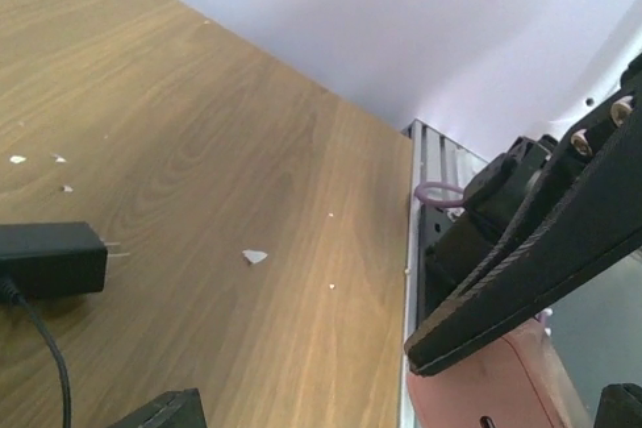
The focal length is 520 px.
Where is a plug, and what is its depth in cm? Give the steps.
Location: (53, 261)
Edges: (40, 224), (43, 298)
Size in pixels = sqrt((43 - 40)^2 + (298 - 224)^2) = 74 px
Physical size: about 3.6 cm
Depth = focal length * physical size / size in pixels = 520 * 3.6 / 74 = 25.3 cm
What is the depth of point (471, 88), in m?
0.67
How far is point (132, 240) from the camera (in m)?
0.31
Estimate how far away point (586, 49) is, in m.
0.64
